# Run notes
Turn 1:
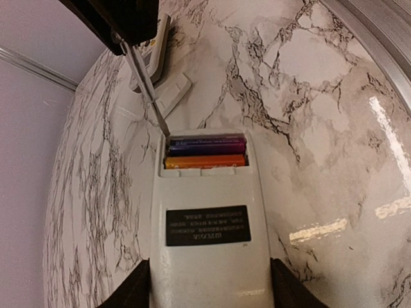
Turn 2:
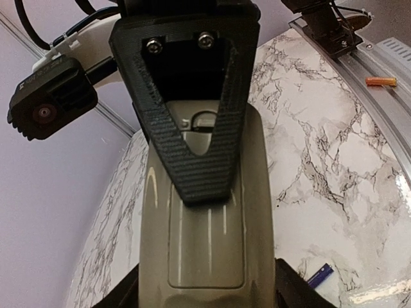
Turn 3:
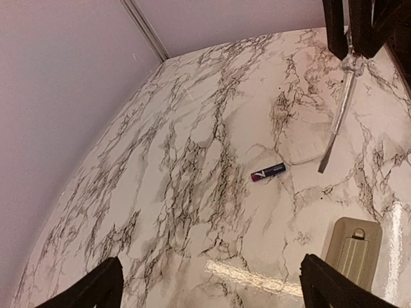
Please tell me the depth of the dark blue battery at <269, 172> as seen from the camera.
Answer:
About 10.0 inches
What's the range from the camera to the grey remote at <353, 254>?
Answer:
About 5.6 inches
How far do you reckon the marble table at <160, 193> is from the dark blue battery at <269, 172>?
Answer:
About 6.5 inches
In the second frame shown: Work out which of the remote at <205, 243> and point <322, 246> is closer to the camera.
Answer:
The remote at <205, 243>
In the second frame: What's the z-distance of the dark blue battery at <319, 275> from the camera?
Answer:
About 5.6 inches
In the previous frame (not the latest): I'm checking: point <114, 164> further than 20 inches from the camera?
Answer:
Yes
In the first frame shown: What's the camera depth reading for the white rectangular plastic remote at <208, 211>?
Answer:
About 3.8 inches
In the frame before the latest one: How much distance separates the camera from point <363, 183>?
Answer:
About 6.6 inches
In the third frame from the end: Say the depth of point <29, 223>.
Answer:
About 17.8 inches
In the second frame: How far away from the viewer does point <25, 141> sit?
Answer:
About 20.3 inches
